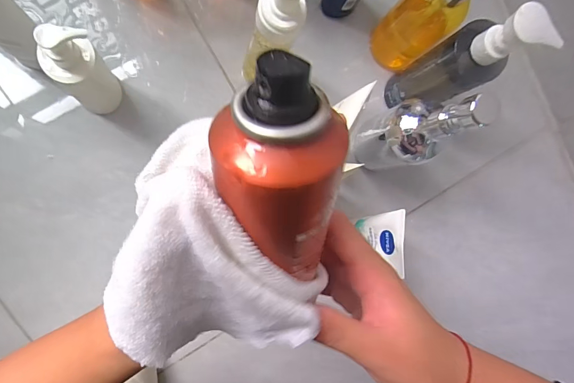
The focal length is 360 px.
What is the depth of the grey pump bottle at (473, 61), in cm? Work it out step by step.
Edge pixels: (383, 100), (551, 18)
Real span ≈ 20.9 cm
Span in pixels = √((551 − 383)² + (100 − 18)²) = 187 px
Distance from the camera = focal length × real span / span in pixels = 360 × 20.9 / 187 = 40.2 cm
